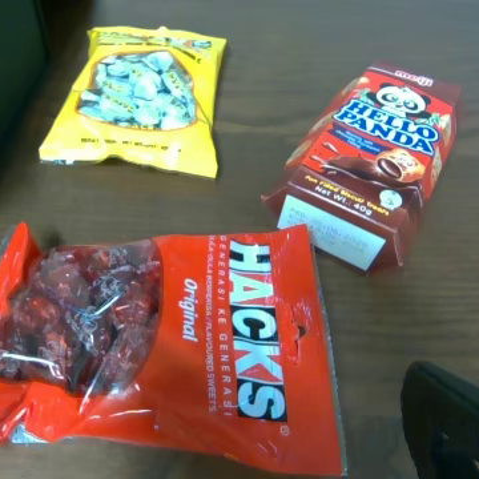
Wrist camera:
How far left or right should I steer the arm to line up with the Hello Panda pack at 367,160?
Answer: Right: 9.7 centimeters.
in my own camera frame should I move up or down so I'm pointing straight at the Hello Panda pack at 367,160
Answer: Up.
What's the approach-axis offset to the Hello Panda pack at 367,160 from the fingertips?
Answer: 15.9 centimeters.
